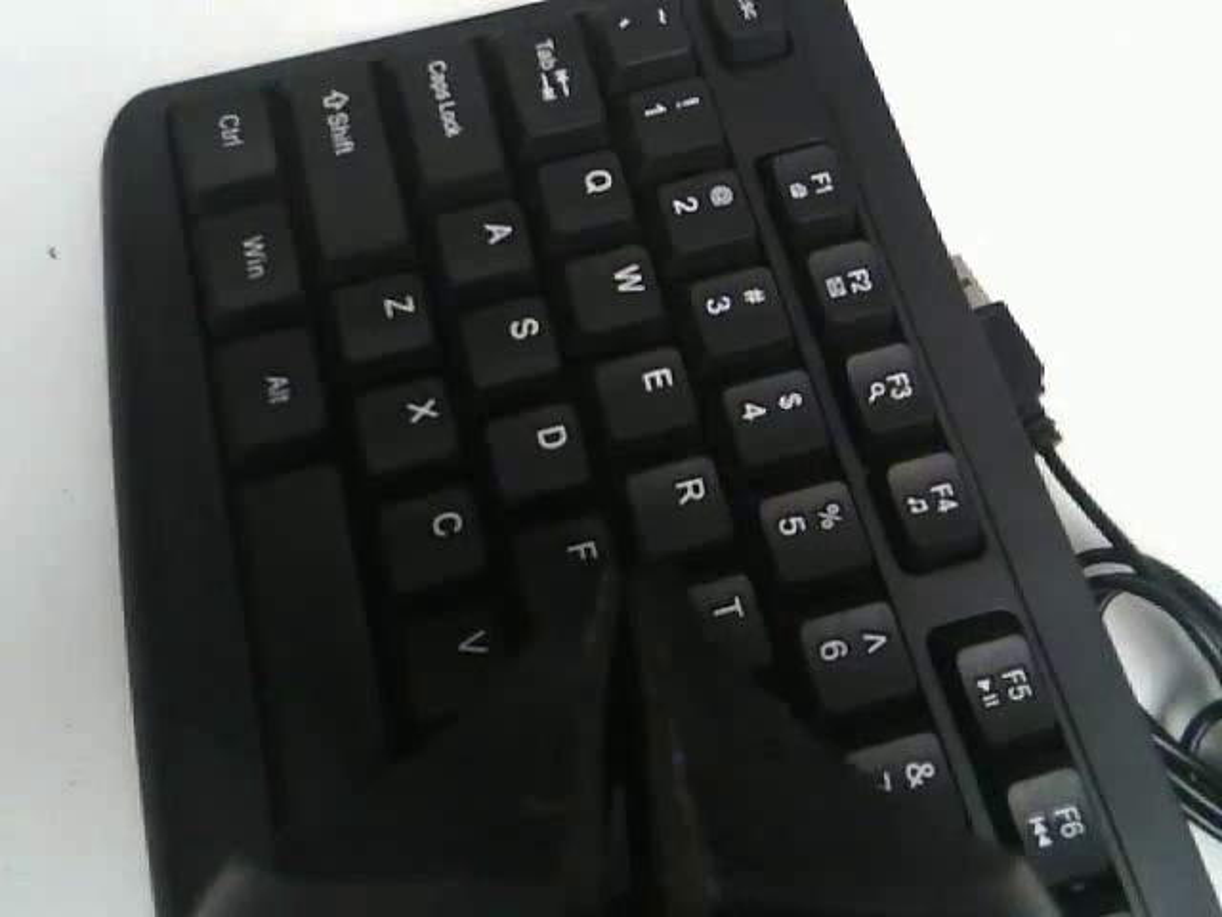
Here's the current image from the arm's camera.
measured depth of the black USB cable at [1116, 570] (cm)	16.0
